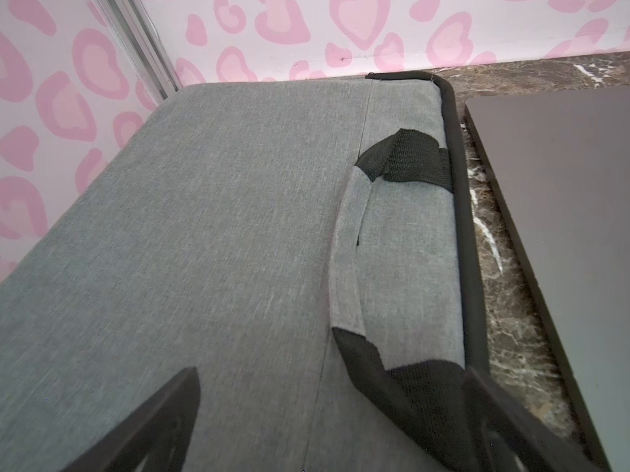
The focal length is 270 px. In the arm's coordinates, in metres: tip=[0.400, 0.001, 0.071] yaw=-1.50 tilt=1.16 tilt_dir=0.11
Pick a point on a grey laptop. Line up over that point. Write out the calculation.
Grey laptop: pixel (607, 163)
Going straight down, the gripper lands at: (336, 398)
Error right in the image ≈ 0.208 m
Error up in the image ≈ 0.144 m
Image right, in the arm's axes = (cos(yaw), sin(yaw)) = (cos(-1.50), sin(-1.50)) = (0.071, -0.997)
Image up, in the arm's axes = (-sin(yaw), cos(yaw)) = (0.997, 0.071)
Move = error right × image right + error up × image up = 0.208 × (0.071, -0.997) + 0.144 × (0.997, 0.071) = (0.158, -0.197) m
Goal = tip + move = (0.400, 0.001) + (0.158, -0.197) = (0.558, -0.196) m
Length of the move = √(0.158² + (-0.197)²) = 0.253 m
Lined up already (within 0.02 m)? 0.253 ≥ 0.02, so no
